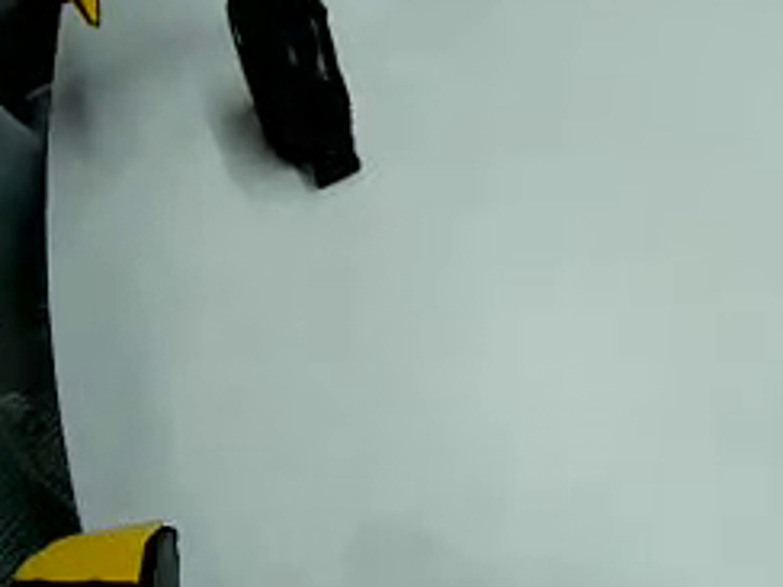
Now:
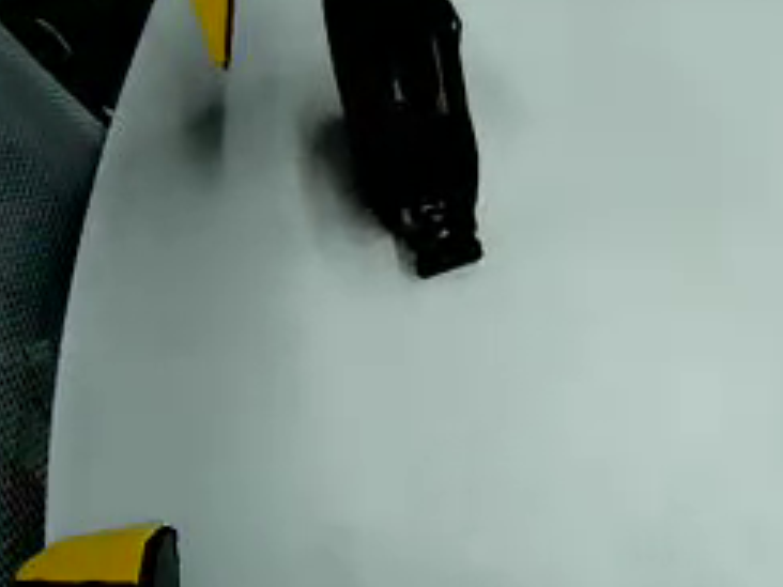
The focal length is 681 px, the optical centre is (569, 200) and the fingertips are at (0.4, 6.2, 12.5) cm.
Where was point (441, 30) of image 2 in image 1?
[315, 13]
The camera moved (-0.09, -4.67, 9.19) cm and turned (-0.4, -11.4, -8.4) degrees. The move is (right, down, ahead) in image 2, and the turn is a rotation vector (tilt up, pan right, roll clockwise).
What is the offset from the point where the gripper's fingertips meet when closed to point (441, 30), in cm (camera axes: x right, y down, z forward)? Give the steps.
Same point in image 1: (315, 13)
Lens distortion: too large to triangulate
Depth ~ 23.5 cm
Right of the camera ~ -4.6 cm
Down from the camera ~ -6.1 cm
From the fingertips = (right, down, depth) - fingertips = (-4.6, -6.1, 23.5) - (0.4, 6.2, 12.5) = (-5.0, -12.3, 11.0) cm
Between the fingers? no
